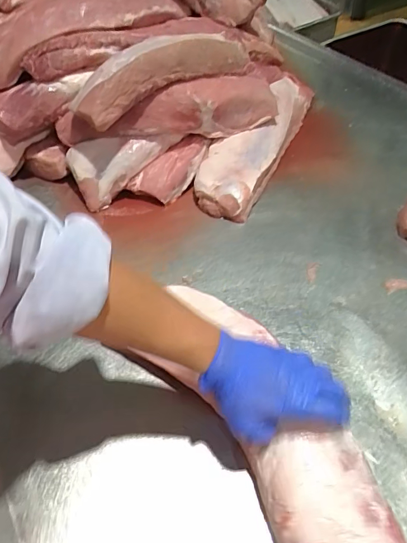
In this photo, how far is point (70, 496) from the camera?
48.2cm

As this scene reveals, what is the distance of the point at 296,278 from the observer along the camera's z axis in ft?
2.200

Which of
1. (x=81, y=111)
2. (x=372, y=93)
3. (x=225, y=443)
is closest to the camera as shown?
(x=225, y=443)

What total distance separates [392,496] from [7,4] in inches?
39.14

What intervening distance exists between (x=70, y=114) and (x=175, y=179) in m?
0.227

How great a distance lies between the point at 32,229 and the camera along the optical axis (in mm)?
313

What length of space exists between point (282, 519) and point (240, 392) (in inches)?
5.23

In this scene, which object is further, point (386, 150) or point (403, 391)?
point (386, 150)

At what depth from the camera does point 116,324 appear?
371 millimetres

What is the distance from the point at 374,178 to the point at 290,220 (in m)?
0.229

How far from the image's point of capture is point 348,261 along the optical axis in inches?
27.03

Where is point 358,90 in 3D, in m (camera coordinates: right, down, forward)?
(0.411, -0.481, 1.078)

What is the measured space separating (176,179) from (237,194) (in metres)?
0.129

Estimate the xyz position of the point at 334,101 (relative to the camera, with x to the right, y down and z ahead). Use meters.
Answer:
(0.340, -0.442, 1.055)

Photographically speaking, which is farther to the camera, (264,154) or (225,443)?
(264,154)

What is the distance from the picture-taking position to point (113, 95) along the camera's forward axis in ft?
2.253

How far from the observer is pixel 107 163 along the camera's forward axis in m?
0.759

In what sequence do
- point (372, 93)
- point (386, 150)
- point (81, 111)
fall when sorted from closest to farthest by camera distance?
point (81, 111), point (386, 150), point (372, 93)

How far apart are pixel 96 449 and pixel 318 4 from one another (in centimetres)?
207.6

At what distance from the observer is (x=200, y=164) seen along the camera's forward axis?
2.677ft

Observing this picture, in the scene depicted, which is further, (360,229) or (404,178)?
(404,178)

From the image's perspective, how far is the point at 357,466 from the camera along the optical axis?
43.5cm

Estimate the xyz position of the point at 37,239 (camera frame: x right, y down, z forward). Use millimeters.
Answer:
(-129, -25, 319)
